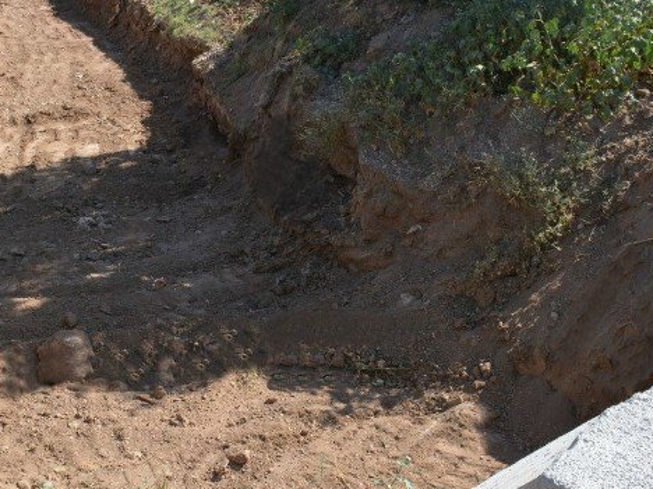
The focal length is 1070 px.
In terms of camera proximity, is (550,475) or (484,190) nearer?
(550,475)

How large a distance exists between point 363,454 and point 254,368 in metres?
1.19

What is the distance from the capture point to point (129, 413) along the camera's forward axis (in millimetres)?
6434

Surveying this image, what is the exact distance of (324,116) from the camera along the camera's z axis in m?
8.72

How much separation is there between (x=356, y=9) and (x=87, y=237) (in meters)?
3.29

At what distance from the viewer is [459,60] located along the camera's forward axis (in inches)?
313

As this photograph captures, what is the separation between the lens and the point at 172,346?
7.06m

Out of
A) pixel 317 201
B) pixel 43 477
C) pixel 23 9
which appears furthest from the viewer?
pixel 23 9

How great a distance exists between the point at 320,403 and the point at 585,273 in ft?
5.81

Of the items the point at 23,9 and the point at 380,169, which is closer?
the point at 380,169

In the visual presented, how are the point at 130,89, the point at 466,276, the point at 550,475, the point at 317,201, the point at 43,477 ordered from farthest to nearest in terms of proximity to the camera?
the point at 130,89, the point at 317,201, the point at 466,276, the point at 43,477, the point at 550,475

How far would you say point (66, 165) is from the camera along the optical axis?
35.7 ft

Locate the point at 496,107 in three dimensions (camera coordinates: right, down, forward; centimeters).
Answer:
(119, -97, 758)

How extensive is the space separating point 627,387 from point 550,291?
0.79 metres

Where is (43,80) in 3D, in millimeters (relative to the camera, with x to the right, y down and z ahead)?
(-3762, -2187, 13842)

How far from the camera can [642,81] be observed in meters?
7.28

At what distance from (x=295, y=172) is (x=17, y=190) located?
2.97 m

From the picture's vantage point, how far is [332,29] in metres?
9.85

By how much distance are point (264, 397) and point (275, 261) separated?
6.09 ft

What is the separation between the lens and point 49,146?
11.4 metres

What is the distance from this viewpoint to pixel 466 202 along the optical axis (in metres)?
7.35

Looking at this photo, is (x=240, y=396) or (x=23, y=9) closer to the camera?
(x=240, y=396)

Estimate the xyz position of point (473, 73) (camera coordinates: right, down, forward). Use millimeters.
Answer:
(1055, -1237, 7693)
